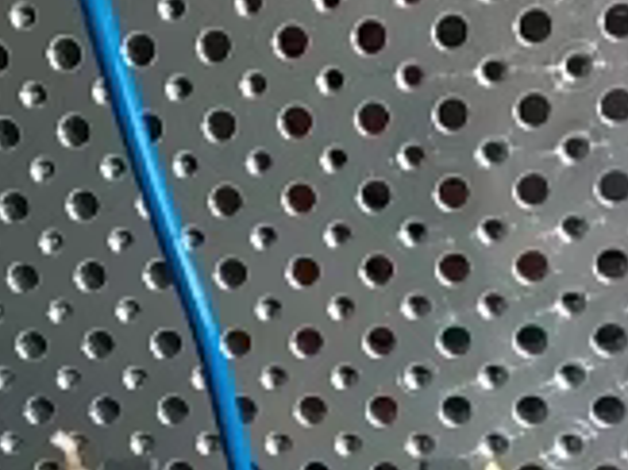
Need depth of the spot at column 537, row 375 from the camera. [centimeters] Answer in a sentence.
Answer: The depth of the spot at column 537, row 375 is 31.2 centimeters.
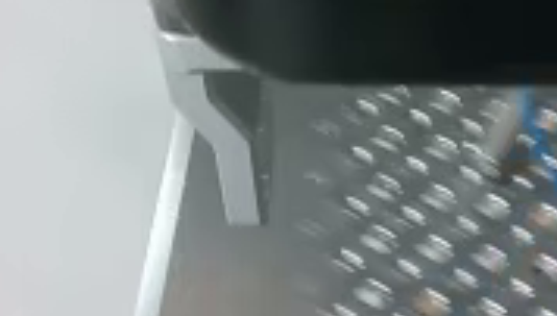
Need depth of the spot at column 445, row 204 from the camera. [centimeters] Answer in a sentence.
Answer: The depth of the spot at column 445, row 204 is 33.9 centimeters.
